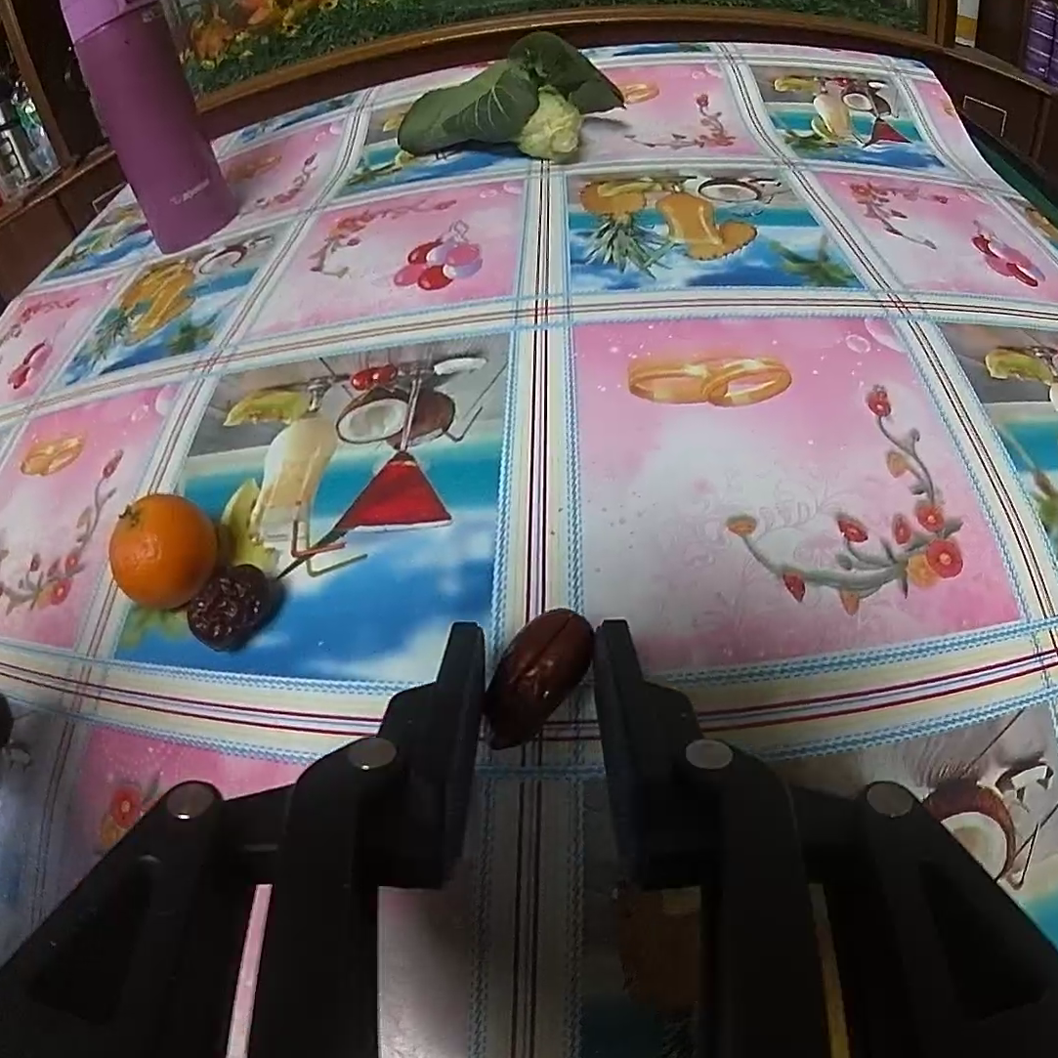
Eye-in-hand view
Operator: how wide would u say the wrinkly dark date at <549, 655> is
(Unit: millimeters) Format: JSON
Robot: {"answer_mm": 15}
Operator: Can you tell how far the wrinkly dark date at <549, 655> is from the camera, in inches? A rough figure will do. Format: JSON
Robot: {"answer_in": 5}
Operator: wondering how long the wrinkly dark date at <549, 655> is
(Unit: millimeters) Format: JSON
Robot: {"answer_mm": 31}
